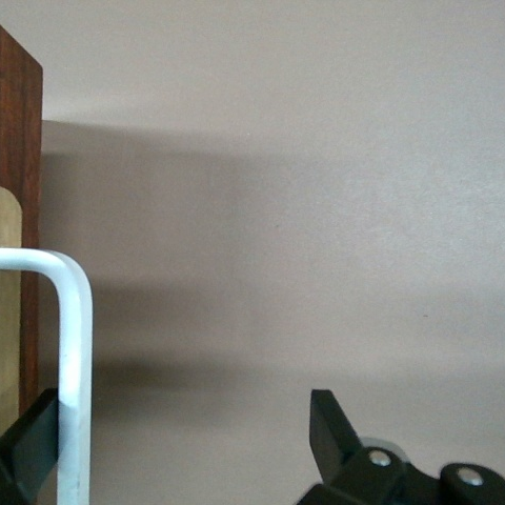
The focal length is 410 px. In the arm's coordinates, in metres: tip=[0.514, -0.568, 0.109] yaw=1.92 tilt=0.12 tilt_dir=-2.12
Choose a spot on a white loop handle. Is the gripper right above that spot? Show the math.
White loop handle: at (59, 267)
Where the gripper would land: (214, 348)
Error right in the picture ~ -0.041 m
Error up in the picture ~ 0.060 m
Picture right, in the arm's axes = (cos(yaw), sin(yaw)) = (cos(1.92), sin(1.92)) = (-0.342, 0.940)
Picture up, in the arm's axes = (-sin(yaw), cos(yaw)) = (-0.940, -0.342)
Move = error right * picture right + error up * picture up = -0.041 * (-0.342, 0.940) + 0.060 * (-0.940, -0.342) = (-0.042, -0.059) m
Goal = tip + move = (0.514, -0.568) + (-0.042, -0.059) = (0.472, -0.627) m
Distance to move = sqrt((-0.042)**2 + (-0.059)**2) = 0.072 m
Lined up (within 0.02 m)? 0.072 >= 0.02, so no
